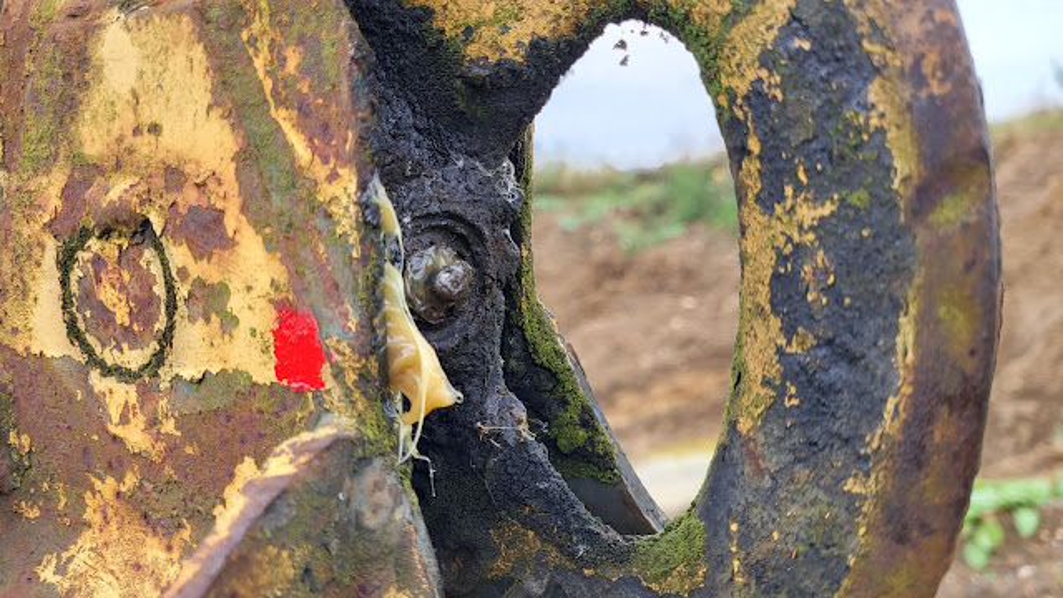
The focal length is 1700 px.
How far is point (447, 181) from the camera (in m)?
0.47
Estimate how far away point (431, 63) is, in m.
0.46
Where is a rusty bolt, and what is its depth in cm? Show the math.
Location: (437, 283)
Edges: (424, 319), (449, 248)
Apparent span = √((449 − 424)² + (319 − 248)²) = 75 px
Physical span ≈ 2.0 cm
Distance = focal length × physical span ÷ apparent span = 1700 × 2.0 ÷ 75 = 45.3 cm
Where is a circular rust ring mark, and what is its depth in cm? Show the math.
Location: (78, 329)
Edges: (88, 226), (140, 377)
Apparent span = √((140 − 88)² + (377 − 226)²) = 160 px
Physical span ≈ 4.4 cm
Distance = focal length × physical span ÷ apparent span = 1700 × 4.4 ÷ 160 = 46.8 cm
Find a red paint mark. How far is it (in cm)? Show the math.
Location: (298, 351)
Edges: (288, 308), (306, 389)
Apparent span = √((306 − 288)² + (389 − 308)²) = 83 px
Physical span ≈ 2.1 cm
Distance = focal length × physical span ÷ apparent span = 1700 × 2.1 ÷ 83 = 43.0 cm
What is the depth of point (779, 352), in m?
0.41
